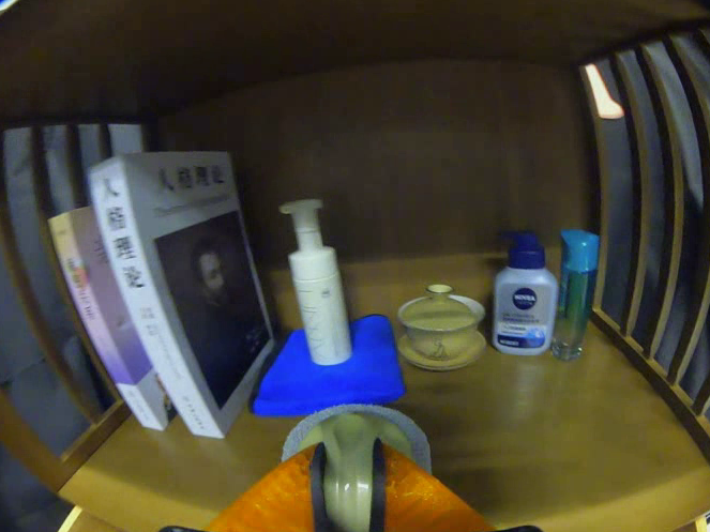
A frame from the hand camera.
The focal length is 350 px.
Depth reading at the blue pump near [524, 295] in inches?
11.6 inches
Does the wooden countertop near [550, 445] or the saucer near [456, 362] sit farther from the camera?
the saucer
Estimate the camera's range to the blue cloth near [331, 381]. I need it in inches.
11.2 inches
Quick check: how far is the slim teal bottle near [575, 293] from the saucer near [456, 362] in inches?
5.2 inches
